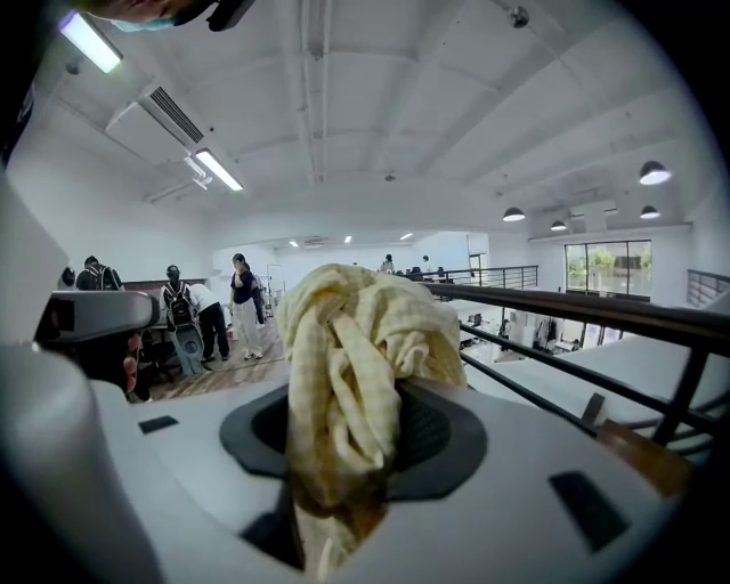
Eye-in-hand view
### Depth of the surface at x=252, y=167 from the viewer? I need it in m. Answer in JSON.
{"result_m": 2.45}

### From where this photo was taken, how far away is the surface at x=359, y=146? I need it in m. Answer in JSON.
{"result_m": 2.53}

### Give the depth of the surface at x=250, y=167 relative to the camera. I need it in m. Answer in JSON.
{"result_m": 2.43}

